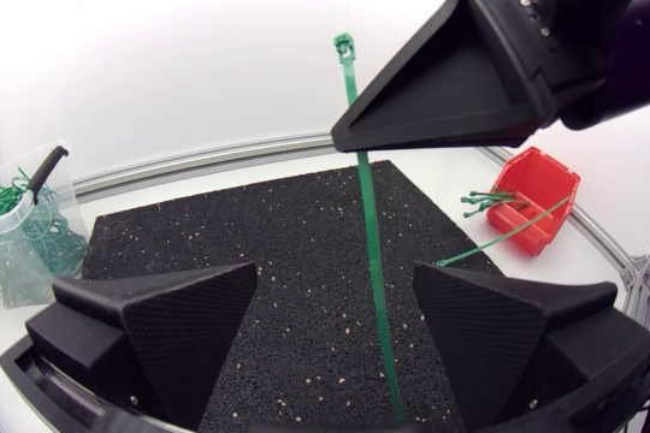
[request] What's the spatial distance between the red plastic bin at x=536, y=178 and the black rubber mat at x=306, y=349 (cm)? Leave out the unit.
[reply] 57.3
